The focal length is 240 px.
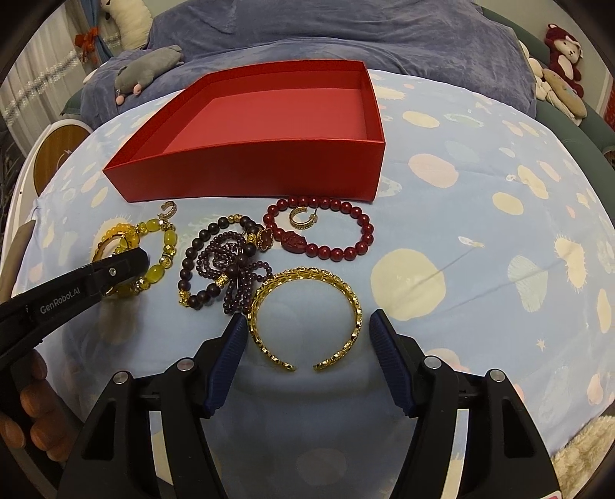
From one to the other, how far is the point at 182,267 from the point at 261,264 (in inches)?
2.30

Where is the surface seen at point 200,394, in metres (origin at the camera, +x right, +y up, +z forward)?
(-0.036, -0.046, 0.064)

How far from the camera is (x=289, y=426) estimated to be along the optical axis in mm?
95

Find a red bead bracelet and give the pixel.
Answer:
(346,251)

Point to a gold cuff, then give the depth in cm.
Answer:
(307, 275), 13.6 cm

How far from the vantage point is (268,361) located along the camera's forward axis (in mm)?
113

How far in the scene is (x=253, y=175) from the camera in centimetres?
15.2

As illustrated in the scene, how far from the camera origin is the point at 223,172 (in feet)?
0.497

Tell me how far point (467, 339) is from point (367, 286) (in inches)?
2.69

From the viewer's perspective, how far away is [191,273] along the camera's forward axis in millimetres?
144

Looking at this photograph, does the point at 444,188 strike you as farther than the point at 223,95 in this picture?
No

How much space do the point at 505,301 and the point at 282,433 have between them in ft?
0.505

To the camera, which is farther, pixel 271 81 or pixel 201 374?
pixel 271 81

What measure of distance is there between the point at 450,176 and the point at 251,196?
0.556 feet

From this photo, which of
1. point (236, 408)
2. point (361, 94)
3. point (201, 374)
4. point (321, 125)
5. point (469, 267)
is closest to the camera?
point (201, 374)

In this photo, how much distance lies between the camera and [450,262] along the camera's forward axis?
13.3cm

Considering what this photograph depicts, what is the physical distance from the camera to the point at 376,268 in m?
0.136

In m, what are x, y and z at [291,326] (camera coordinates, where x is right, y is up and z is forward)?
(-0.009, -0.036, 0.123)

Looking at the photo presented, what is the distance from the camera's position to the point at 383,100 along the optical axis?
10.20 inches
